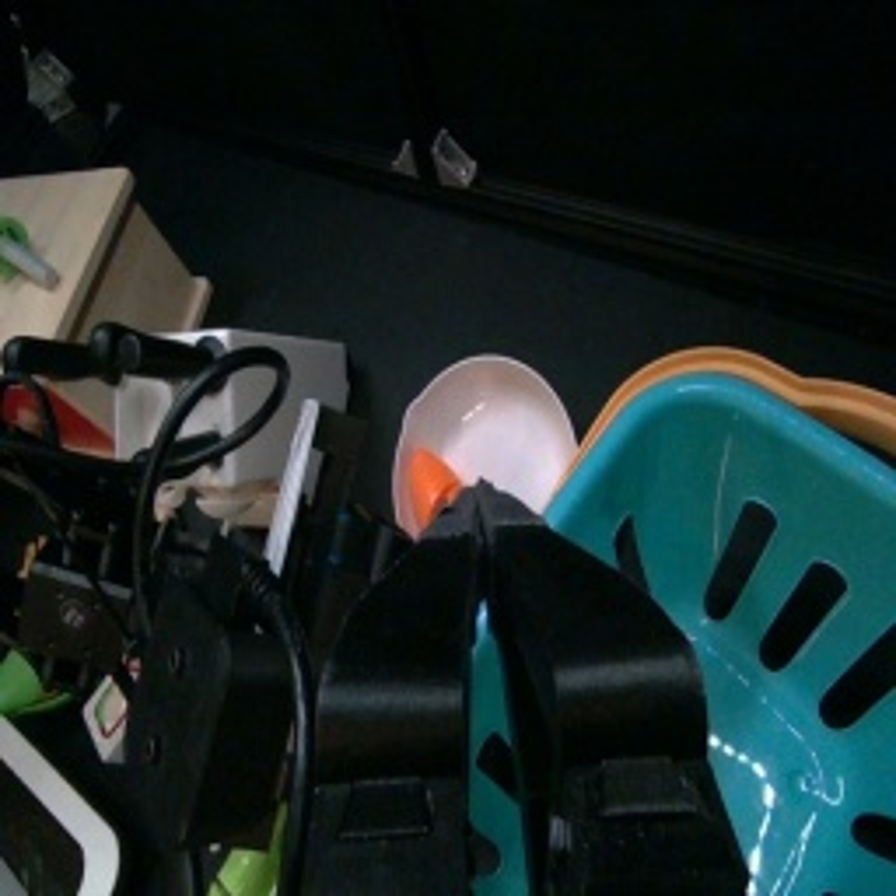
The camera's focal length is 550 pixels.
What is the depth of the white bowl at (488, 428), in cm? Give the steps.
Actual span: about 11.0 cm
Edge pixels: (396, 453), (568, 423)
Span in pixels = sqrt((568 - 396)^2 + (453 - 423)^2) = 175 px
Depth = focal length * actual span / span in pixels = 550 * 11.0 / 175 = 34.6 cm
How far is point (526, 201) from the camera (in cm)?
43.3
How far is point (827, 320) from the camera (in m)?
0.344
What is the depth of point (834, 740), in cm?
26.6
